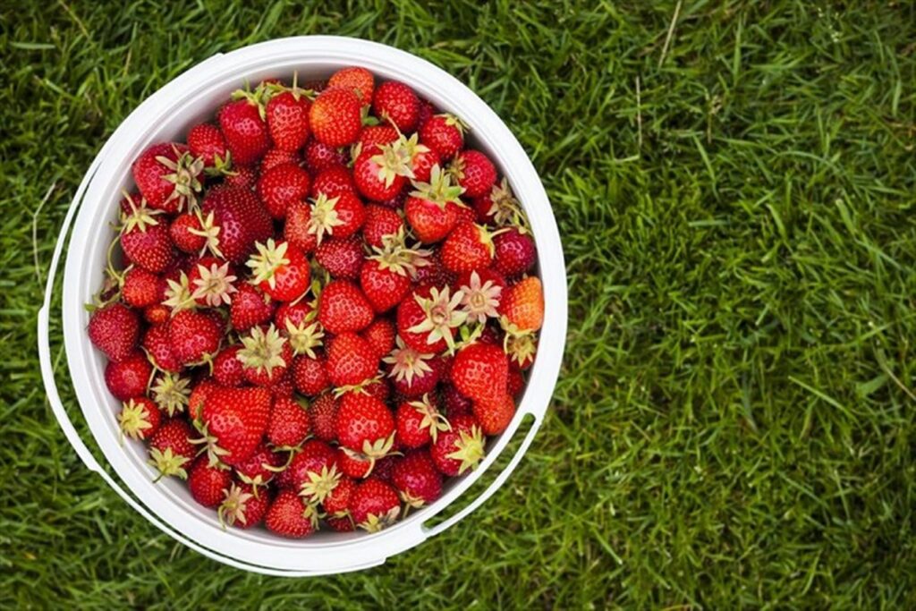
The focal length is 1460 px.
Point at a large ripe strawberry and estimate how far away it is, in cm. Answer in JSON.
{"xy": [234, 422], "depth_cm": 68.5}
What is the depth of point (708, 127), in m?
0.854
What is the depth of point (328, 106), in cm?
68.9
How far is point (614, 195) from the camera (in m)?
0.847
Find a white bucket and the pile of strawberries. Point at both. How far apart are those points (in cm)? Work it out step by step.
White bucket: pixel (89, 267), depth ≈ 71.7 cm
Pile of strawberries: pixel (318, 305), depth ≈ 68.8 cm
Offset across the image ≈ 11.7 cm
Depth offset = 71.7 - 68.8 = 2.9 cm
Total distance = √(offset across the image² + depth offset²) = √(11.7² + 2.9²) = 12.1 cm
